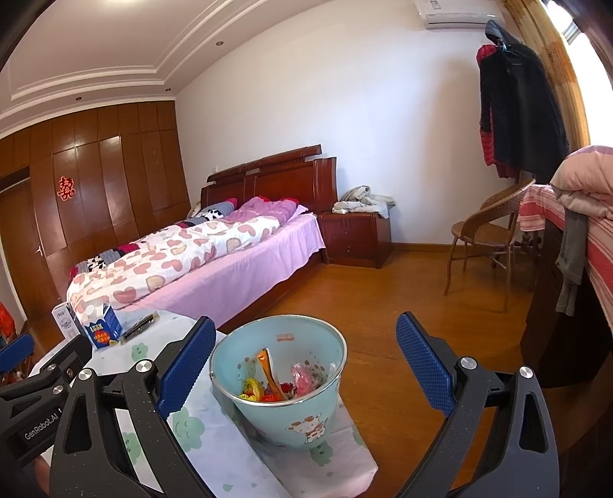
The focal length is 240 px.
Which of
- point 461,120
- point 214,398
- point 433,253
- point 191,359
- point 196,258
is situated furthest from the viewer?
point 433,253

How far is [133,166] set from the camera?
2.781 meters

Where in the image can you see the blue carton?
(104, 324)

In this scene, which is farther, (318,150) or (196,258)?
(318,150)

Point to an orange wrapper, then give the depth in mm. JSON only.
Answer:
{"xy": [268, 370], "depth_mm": 416}

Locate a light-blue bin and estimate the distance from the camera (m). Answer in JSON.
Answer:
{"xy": [282, 414], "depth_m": 0.268}

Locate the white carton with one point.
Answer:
[63, 324]

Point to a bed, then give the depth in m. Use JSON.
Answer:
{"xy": [192, 261], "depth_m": 1.235}

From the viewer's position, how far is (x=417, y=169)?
5.905ft

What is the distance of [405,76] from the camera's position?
4.927ft

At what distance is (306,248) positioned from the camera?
1941mm

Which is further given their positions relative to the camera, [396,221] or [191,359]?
[396,221]

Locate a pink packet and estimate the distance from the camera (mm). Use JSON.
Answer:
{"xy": [303, 379], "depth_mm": 396}

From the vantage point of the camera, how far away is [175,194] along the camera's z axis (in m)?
3.503

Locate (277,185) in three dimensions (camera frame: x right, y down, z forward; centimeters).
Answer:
(-25.7, -66.5, 233.9)

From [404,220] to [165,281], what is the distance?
1.954m

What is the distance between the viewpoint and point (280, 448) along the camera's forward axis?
347 millimetres

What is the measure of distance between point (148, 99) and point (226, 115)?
1.696 metres

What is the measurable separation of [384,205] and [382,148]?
534mm

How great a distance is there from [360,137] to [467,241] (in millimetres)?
1376

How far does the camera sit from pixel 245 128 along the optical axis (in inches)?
102.57

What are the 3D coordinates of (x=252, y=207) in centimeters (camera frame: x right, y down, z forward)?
(-46.9, -40.8, 214.2)

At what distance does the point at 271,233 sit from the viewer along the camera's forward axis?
1681 millimetres
